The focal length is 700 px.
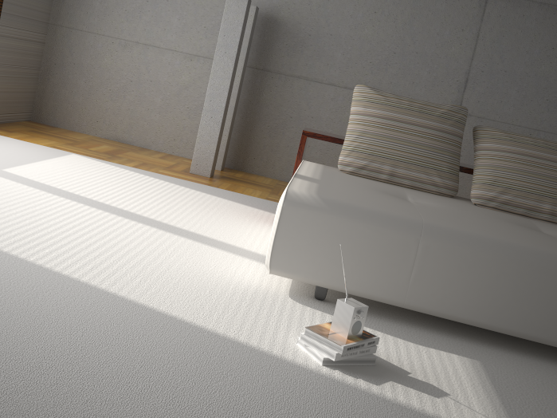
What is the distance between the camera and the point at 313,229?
3433mm

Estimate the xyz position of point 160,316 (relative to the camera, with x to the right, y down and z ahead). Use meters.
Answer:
(-0.47, 0.43, 2.85)

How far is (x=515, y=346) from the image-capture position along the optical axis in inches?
142

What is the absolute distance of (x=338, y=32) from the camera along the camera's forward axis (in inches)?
281

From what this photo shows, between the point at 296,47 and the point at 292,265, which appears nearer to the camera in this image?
the point at 292,265

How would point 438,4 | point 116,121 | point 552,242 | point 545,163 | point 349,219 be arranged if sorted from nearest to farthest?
point 349,219 → point 552,242 → point 545,163 → point 438,4 → point 116,121

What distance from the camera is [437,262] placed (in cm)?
340

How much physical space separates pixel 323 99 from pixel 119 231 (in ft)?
12.5

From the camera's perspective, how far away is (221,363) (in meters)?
2.56

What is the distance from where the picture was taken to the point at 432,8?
7.03 metres

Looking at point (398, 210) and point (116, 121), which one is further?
point (116, 121)

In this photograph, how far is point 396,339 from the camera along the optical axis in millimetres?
3276

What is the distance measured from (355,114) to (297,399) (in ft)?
8.99

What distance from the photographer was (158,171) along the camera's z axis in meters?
6.22

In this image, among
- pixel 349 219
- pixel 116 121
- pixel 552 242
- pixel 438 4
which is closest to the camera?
pixel 349 219

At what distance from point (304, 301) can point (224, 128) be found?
3.83 meters

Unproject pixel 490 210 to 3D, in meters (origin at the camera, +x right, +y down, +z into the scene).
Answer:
(1.31, 0.00, 4.46)

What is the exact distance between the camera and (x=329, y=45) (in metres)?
7.18

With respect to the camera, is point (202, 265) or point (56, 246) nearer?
point (56, 246)

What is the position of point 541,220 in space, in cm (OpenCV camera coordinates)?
(163, 7, 450)

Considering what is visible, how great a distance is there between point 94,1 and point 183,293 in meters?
5.12

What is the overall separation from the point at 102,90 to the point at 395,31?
3.16m

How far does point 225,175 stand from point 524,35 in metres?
3.26
